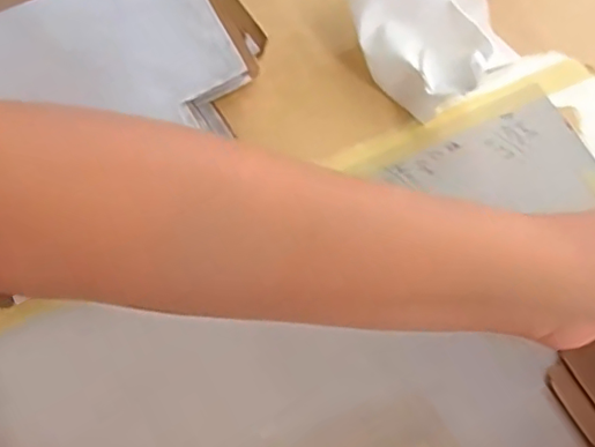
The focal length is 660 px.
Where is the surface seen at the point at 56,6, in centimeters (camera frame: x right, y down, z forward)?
(-15.1, -13.6, 40.9)

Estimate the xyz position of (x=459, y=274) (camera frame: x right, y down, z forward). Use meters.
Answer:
(0.059, 0.018, 0.241)

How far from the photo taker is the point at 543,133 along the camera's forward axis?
394 millimetres

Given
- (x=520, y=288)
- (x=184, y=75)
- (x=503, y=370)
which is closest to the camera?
(x=520, y=288)

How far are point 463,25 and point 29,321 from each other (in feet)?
0.968

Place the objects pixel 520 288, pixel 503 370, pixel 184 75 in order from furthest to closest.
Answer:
1. pixel 184 75
2. pixel 503 370
3. pixel 520 288

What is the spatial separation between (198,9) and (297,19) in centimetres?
6.5

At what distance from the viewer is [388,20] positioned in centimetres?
39.1

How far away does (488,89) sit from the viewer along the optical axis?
1.338 ft

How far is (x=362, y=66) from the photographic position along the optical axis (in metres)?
0.408

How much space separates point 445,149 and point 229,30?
0.151 metres

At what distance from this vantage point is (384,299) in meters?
0.248

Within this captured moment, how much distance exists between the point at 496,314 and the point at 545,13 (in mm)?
277

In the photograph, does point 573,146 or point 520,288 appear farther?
point 573,146

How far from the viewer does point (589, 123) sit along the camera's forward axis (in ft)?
1.301

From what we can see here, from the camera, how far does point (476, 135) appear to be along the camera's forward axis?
1.300ft

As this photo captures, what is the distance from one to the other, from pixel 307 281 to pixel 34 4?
28.0 cm

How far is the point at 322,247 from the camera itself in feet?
0.804

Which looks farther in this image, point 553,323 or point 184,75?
point 184,75

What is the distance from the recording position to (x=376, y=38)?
0.395 metres

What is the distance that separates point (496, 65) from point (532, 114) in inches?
1.57

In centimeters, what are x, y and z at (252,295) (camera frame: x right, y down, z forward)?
(-1.7, 2.7, 25.4)

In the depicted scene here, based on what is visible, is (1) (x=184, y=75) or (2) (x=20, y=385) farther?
(1) (x=184, y=75)
